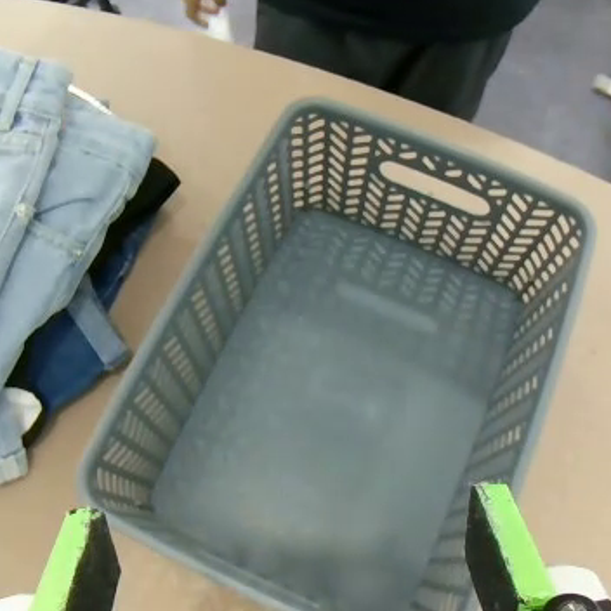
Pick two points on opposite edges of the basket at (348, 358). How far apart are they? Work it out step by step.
Physical size ~ 22.0 cm
Opposite edges: (173, 295), (532, 449)
Apparent size = sqrt((532 - 173)**2 + (449 - 295)**2) = 391 px
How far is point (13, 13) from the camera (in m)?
0.607
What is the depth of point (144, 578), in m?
0.415
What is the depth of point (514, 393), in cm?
39.8
